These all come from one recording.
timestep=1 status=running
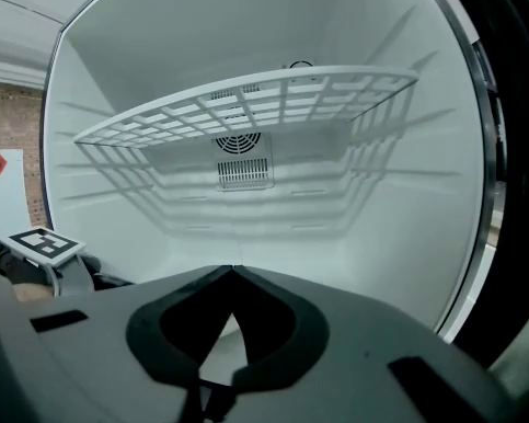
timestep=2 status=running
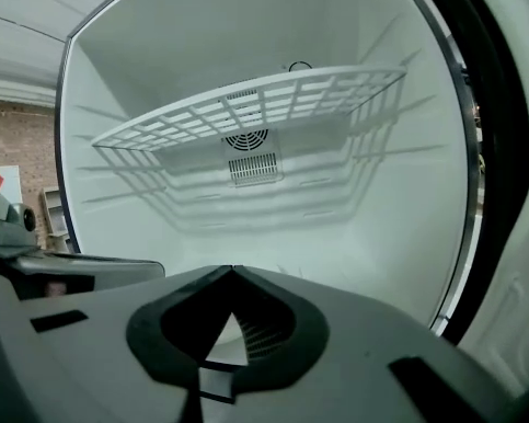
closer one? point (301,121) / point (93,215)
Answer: point (93,215)
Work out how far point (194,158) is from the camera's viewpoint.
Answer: 11.5 inches
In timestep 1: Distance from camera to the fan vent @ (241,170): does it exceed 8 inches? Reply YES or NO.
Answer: YES
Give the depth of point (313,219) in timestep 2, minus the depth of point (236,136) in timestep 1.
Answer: 3.0 inches
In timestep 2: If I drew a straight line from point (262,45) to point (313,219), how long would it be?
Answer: 12.9 inches
